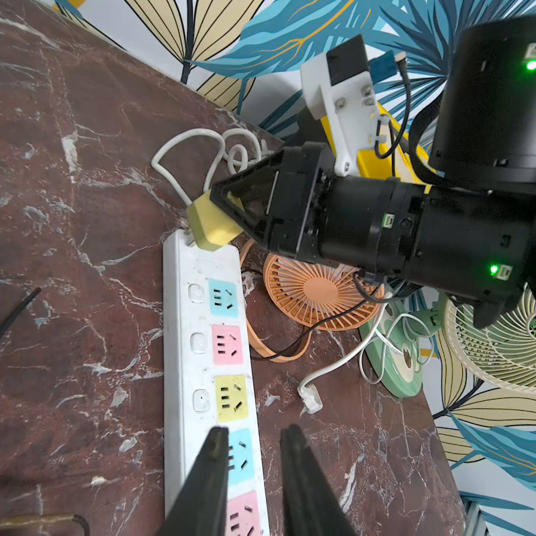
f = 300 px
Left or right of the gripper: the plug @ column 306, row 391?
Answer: right
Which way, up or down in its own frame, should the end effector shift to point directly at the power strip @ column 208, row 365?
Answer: down
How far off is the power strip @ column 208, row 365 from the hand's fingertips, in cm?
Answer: 16.6
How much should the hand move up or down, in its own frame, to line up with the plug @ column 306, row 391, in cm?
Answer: down: 17.9
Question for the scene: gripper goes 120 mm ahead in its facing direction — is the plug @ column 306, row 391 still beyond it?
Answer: Yes.
